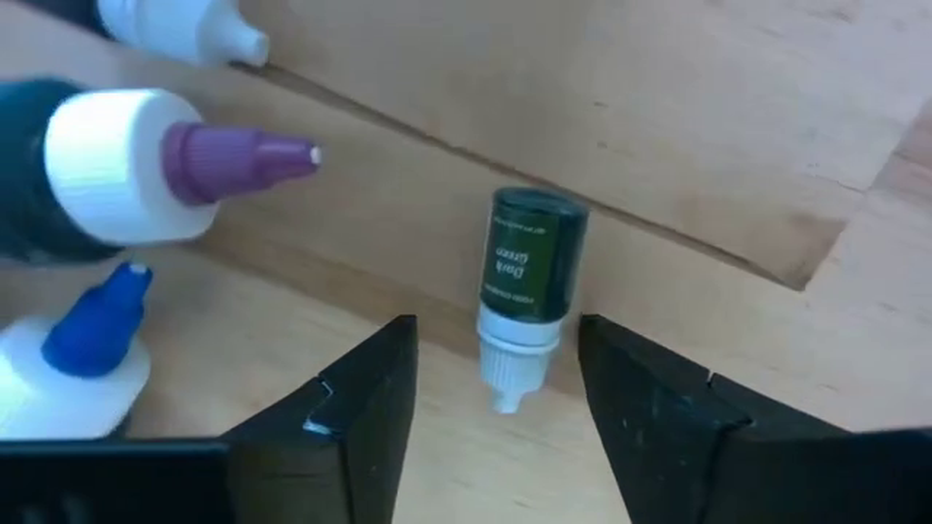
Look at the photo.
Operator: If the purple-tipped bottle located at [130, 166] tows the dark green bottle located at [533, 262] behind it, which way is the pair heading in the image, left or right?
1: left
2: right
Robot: 1: left
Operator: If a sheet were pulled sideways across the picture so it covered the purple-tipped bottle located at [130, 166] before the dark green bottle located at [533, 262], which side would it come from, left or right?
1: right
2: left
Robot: 2: left
